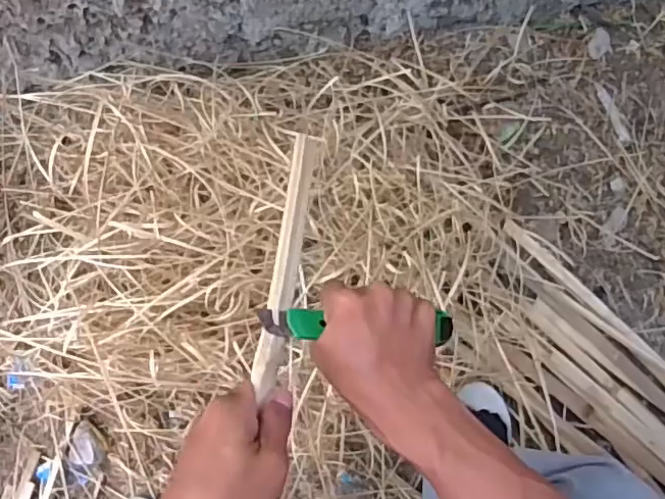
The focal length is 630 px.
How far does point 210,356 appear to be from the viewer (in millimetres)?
775

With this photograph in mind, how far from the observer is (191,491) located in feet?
1.096

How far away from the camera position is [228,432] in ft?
1.177

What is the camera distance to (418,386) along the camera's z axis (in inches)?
16.68

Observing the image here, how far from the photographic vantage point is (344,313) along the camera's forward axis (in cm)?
42.9

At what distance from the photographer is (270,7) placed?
92.8cm

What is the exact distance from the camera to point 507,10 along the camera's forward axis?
1078 mm

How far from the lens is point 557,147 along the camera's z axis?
1053mm

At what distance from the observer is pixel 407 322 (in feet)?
1.435

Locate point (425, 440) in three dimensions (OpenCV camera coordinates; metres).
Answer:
(0.065, 0.126, 0.404)
